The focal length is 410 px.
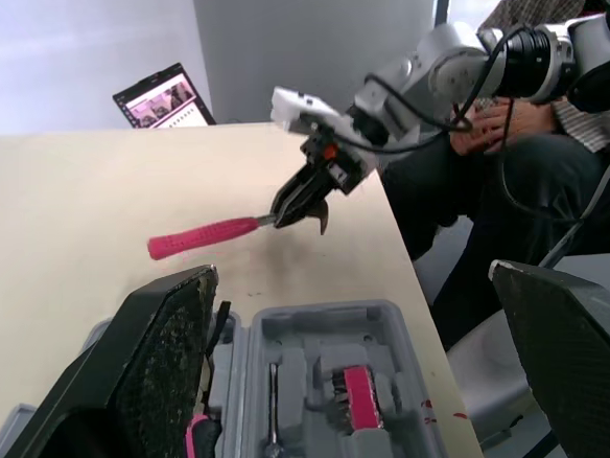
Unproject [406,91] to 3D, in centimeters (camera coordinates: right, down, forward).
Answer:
(8.5, -11.4, 34.0)

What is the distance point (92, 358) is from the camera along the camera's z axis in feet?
0.204

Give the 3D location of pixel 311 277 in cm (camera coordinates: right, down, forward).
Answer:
(0.7, 4.6, 38.4)

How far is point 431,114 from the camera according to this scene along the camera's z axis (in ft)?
1.155

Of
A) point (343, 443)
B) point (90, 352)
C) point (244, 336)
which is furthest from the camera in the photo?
point (244, 336)

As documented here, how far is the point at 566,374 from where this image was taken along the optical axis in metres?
0.072

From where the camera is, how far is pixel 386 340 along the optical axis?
30.1 centimetres

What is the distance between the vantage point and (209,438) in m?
0.245

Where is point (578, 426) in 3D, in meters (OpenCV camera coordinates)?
(0.048, 0.034, 0.069)

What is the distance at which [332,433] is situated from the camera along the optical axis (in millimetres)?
250

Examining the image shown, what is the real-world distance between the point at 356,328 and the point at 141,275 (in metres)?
0.220

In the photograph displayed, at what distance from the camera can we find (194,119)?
1.010m

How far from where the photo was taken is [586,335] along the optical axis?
0.066 meters

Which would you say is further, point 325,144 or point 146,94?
point 146,94

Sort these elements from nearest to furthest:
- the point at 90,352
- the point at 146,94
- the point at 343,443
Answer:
the point at 90,352
the point at 343,443
the point at 146,94

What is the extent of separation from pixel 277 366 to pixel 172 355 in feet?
0.764

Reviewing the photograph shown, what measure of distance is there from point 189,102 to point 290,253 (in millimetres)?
728

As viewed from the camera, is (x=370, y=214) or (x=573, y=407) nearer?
(x=573, y=407)

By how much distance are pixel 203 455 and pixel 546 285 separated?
22.6cm

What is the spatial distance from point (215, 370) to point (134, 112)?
0.767 meters

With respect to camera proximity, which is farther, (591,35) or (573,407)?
(591,35)

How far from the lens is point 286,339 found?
0.317m

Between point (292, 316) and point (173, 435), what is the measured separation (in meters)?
0.257
